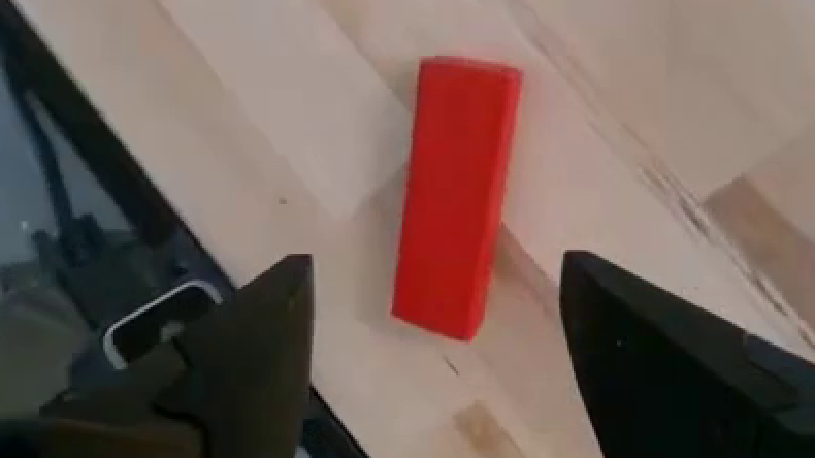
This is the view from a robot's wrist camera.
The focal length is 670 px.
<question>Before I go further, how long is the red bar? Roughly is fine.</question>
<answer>0.08 meters.</answer>
